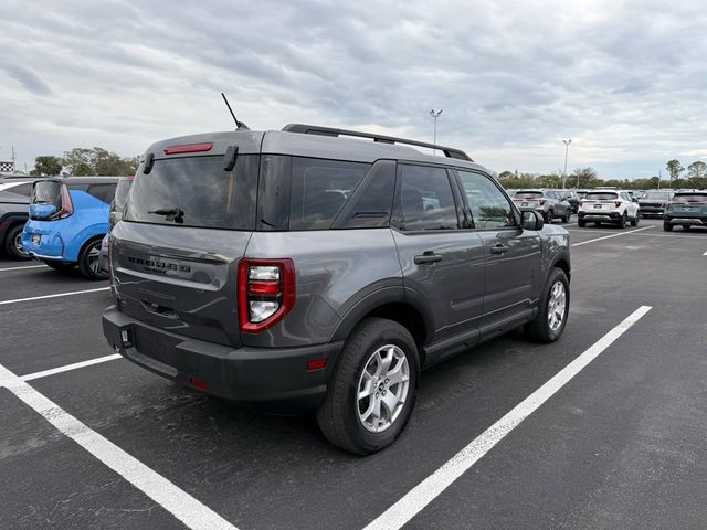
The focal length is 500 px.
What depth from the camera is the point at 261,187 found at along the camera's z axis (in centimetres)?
257

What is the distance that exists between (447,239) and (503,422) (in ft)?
4.30

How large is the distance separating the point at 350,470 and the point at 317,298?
1018 millimetres

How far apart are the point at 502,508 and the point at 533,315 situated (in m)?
2.55

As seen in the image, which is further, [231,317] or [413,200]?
[413,200]

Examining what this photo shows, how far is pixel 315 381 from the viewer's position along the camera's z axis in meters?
2.61

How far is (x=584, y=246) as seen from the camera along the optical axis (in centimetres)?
1476

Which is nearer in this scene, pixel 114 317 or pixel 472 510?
pixel 472 510

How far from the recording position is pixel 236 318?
2.49 metres

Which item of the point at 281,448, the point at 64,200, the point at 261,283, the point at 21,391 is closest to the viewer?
the point at 261,283

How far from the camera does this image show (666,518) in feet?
7.89

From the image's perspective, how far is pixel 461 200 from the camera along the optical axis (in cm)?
380

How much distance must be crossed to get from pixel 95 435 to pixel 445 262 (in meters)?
2.52

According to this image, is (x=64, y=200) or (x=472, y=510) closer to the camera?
(x=472, y=510)

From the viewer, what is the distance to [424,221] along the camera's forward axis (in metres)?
3.39

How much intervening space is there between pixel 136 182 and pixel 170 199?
541 mm

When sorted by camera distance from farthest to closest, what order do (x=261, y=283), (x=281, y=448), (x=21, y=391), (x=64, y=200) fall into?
(x=64, y=200) → (x=21, y=391) → (x=281, y=448) → (x=261, y=283)

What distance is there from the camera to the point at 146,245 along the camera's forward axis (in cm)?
294

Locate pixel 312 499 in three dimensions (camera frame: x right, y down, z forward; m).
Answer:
(-0.21, 1.19, 2.52)

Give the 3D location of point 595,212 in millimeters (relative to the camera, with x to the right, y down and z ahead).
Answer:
(10831, -2344, 22219)

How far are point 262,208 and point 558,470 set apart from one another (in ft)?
7.20

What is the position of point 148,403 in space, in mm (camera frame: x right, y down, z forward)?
(-1481, 1002, 3596)

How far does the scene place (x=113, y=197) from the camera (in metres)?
8.59
